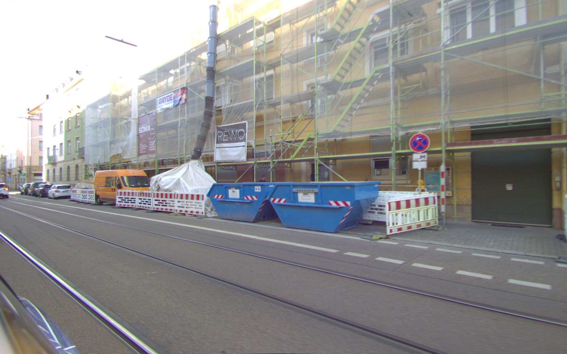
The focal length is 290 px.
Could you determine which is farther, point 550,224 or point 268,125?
point 268,125

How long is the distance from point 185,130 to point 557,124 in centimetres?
2025

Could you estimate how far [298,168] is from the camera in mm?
15130

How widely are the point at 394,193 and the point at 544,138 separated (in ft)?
13.3

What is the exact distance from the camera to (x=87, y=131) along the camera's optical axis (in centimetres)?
3075

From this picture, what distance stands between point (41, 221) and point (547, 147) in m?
18.2

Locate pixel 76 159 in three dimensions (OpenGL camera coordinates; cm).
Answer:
(-2703, 212, -3920)

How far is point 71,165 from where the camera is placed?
40600mm

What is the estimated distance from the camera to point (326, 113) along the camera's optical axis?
40.5 ft

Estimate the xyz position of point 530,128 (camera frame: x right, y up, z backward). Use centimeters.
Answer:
(790, 144, -926)

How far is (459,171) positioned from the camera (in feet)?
34.0

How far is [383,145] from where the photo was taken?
483 inches

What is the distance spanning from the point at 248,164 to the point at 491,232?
1093 centimetres

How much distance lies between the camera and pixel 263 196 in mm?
10869

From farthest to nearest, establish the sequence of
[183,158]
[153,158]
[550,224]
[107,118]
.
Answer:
[107,118] > [153,158] > [183,158] > [550,224]

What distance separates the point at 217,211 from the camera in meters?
14.5

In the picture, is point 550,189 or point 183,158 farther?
point 183,158

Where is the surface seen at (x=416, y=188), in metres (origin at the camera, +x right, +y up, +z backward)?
(5.26, -0.48, -11.30)

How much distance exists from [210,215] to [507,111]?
11.8m

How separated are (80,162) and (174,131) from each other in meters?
23.1

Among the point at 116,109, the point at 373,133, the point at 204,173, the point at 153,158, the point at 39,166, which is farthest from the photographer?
the point at 39,166

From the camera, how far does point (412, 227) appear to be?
8.49m

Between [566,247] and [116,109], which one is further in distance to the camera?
[116,109]
